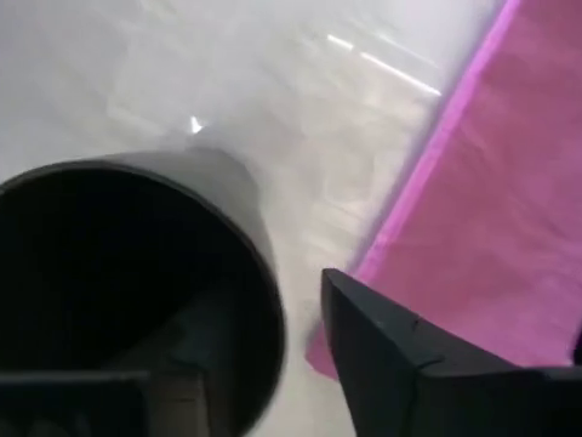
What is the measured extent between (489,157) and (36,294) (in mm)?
198

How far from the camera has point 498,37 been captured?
18.6 centimetres

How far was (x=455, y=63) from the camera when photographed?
7.47 inches

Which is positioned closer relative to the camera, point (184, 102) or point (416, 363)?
point (416, 363)

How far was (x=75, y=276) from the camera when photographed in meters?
0.126

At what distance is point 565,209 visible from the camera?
206mm

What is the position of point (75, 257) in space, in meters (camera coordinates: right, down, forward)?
(-0.073, 0.013, 0.127)

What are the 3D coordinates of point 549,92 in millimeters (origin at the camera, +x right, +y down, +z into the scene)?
(119, -58, 192)

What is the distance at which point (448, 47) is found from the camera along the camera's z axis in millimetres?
188

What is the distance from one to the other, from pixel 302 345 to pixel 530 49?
0.181 m

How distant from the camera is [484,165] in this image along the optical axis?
19.9 centimetres

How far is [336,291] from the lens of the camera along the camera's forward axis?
95mm

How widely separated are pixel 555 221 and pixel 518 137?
4.8cm

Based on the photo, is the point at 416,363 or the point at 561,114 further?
the point at 561,114

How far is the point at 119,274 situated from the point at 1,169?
0.326ft

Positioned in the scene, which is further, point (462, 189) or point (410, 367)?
point (462, 189)

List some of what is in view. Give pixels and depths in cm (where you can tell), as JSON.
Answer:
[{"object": "wall", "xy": [270, 302]}, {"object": "black cup", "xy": [98, 279], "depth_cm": 13.9}, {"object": "magenta cloth", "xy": [524, 208], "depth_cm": 20.4}]

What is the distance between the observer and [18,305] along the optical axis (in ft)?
0.324
